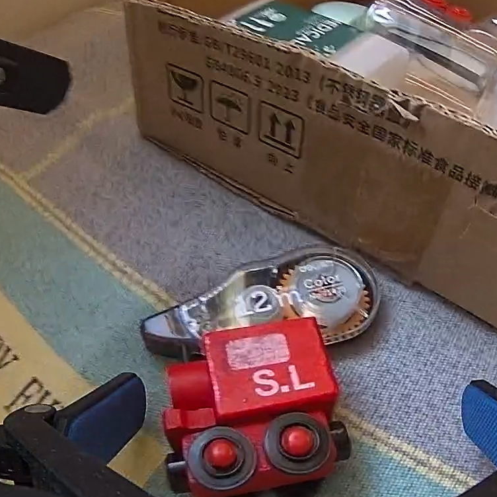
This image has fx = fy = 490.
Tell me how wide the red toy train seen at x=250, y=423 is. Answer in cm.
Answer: Roughly 4.7 cm
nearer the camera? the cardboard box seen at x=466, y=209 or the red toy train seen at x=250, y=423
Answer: The red toy train
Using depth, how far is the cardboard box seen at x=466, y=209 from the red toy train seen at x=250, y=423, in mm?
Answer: Roughly 94 mm
